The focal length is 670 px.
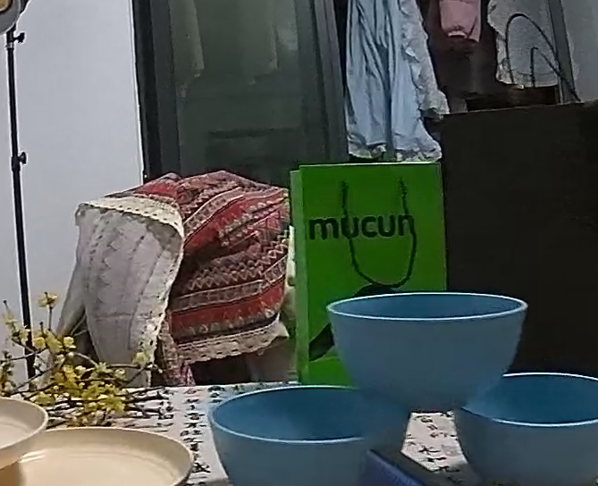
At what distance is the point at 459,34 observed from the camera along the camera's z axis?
288.1 cm

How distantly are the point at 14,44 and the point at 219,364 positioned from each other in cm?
139.2

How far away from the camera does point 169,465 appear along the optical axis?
0.531m

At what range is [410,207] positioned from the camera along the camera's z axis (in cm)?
78.3

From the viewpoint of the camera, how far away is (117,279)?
1262 millimetres

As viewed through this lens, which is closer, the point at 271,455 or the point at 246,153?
the point at 271,455

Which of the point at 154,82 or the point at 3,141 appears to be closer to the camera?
the point at 3,141

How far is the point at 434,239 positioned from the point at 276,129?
1654mm

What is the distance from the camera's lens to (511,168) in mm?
751

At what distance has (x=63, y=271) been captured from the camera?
2066 mm

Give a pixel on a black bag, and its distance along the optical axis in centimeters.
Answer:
[546,221], 72.9 centimeters

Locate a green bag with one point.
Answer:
[367, 256]

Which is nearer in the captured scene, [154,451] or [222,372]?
[154,451]

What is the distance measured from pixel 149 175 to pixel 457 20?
5.279ft

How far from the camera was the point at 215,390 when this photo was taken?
847 millimetres

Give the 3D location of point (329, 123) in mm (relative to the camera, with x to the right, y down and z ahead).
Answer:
(117, -423, 2354)

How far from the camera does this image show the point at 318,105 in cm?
236.5

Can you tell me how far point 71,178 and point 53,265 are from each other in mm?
297

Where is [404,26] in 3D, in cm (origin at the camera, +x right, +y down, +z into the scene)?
(51.0, -97.5, 289.6)
